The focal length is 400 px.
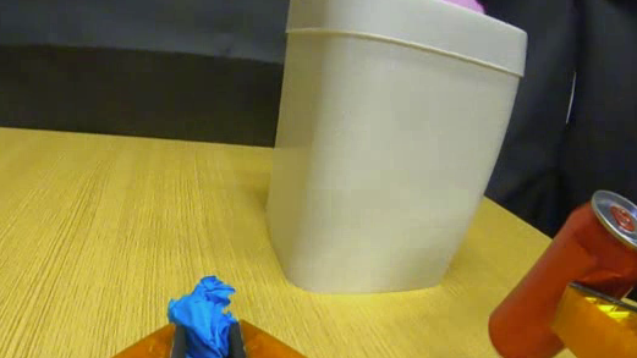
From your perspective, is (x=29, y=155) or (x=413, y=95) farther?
(x=29, y=155)

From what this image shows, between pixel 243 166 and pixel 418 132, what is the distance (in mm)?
339

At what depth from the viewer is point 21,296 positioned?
0.202 metres

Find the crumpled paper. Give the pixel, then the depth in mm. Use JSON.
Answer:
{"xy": [202, 319], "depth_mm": 138}

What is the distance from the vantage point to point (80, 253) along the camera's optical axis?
270 mm

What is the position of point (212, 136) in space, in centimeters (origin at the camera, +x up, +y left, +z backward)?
(8.4, 18.1, -64.8)

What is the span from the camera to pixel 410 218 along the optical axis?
0.306 m

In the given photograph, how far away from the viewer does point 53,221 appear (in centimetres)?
29.8

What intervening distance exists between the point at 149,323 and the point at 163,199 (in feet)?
0.668

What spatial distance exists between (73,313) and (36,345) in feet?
0.135

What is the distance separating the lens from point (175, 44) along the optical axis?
59.0 cm

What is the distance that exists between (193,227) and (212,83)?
1.157 feet

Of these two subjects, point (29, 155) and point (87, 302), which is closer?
point (87, 302)

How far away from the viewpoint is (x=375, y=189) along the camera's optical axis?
0.287m

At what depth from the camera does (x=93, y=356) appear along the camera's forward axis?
18.3 cm

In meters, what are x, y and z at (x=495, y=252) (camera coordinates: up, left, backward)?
(-0.105, -0.238, -0.469)

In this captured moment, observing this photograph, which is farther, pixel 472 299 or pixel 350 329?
pixel 472 299

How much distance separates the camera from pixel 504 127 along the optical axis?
11.84 inches
